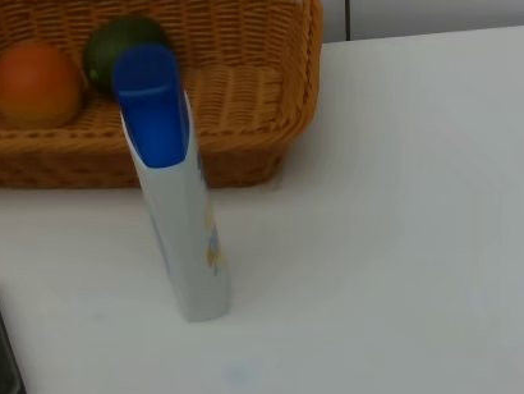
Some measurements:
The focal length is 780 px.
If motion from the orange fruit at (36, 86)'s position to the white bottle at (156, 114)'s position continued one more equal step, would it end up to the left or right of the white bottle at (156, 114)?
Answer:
right
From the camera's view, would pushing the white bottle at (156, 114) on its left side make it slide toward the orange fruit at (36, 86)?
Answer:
no
